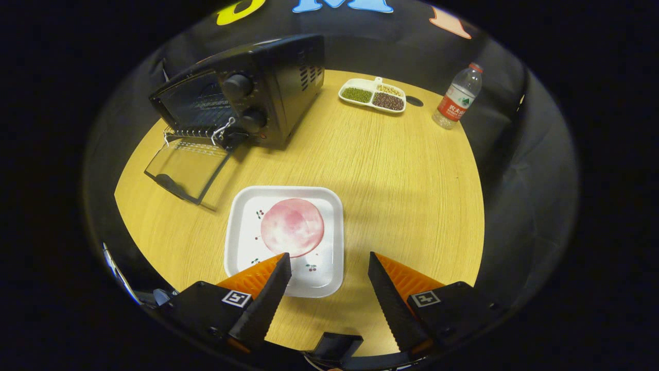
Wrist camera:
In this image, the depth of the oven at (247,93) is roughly 14.6 cm.
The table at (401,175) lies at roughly 24.0 cm from the camera.
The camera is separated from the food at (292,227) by 19.1 cm.
